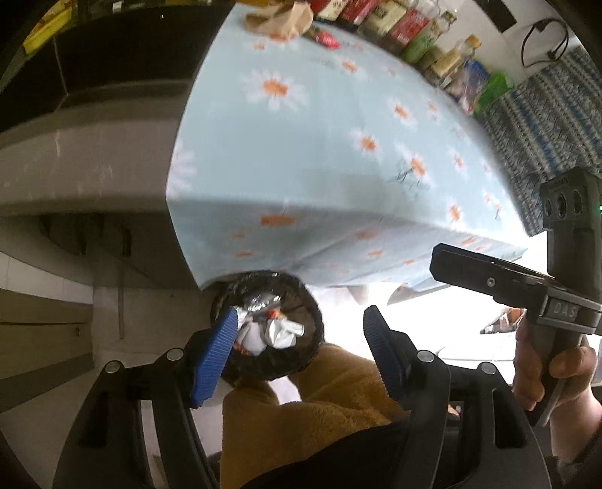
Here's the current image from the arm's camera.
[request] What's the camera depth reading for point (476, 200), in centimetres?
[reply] ~29 cm
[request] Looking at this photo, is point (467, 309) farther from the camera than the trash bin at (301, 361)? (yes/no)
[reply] yes
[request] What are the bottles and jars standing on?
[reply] A table with a floral cloth
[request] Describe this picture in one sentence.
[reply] A gripper's two jaws are seen in front of a table with a flowery cloth, with a black-lined bin of rubbish on the floor below and a hand holding a dark device on the right.
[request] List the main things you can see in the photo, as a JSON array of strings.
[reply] ["table", "floral tablecloth", "bottles and jars", "brown paper bag or wrapper", "bin with a black liner", "rubbish", "hand", "dark handheld device", "gripper jaws", "patterned fabric", "black cable"]
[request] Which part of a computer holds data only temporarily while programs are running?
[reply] RAM (main memory)
